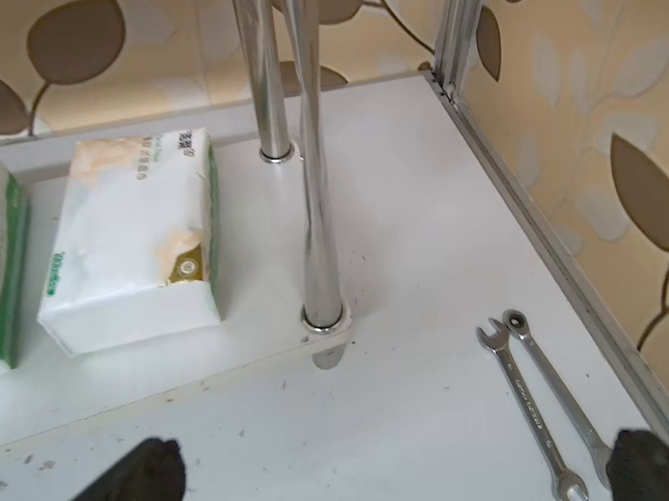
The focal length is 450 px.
* **the white tissue pack at <133, 254> tip-to-tip length (cm):** 13.4
* **the white tissue pack at <133, 254> observed depth (cm):** 26.9
